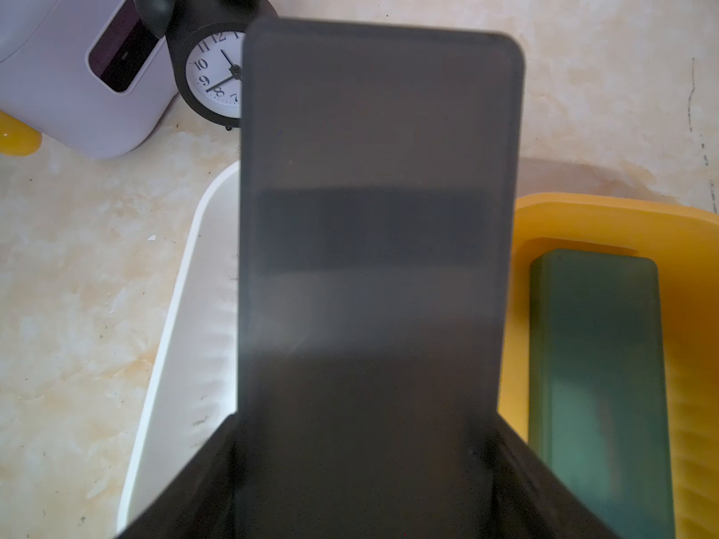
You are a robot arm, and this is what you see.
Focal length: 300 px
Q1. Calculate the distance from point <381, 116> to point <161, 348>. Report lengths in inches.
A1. They're about 6.9 inches apart.

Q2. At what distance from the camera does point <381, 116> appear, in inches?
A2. Roughly 2.9 inches.

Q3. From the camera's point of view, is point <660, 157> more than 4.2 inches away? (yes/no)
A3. yes

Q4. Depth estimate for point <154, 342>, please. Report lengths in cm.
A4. 24.4 centimetres.

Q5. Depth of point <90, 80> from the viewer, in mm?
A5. Roughly 214 millimetres from the viewpoint.

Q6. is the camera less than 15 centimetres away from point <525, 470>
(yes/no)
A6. yes

